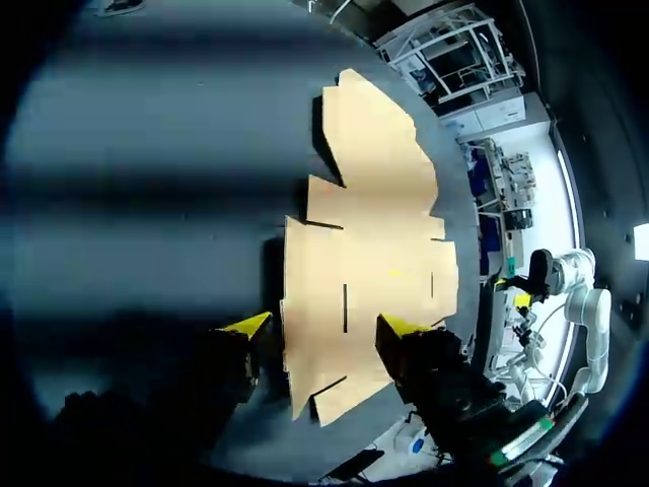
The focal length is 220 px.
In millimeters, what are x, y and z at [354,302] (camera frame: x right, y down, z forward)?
(25, 57, 182)

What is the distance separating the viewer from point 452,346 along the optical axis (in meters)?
0.064

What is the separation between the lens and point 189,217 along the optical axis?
108mm

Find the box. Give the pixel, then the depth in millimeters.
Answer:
(371,254), 204 millimeters

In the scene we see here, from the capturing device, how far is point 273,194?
5.77 inches

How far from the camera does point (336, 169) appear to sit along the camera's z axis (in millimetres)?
190

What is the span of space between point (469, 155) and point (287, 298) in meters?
4.073

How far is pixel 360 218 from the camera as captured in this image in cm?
19.9

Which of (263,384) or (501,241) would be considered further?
(501,241)

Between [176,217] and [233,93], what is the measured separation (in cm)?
10.6

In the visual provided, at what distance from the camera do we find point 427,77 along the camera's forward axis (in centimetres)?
216.5

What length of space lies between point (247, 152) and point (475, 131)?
4.735 meters

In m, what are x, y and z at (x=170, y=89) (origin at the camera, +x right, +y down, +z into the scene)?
(-0.113, -0.108, 0.095)

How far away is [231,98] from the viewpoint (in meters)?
0.129

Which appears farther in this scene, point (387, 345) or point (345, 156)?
point (345, 156)

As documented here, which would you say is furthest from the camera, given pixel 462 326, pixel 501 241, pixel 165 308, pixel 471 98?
pixel 501 241

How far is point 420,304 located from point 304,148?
237mm

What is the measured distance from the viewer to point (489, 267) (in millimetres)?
3283
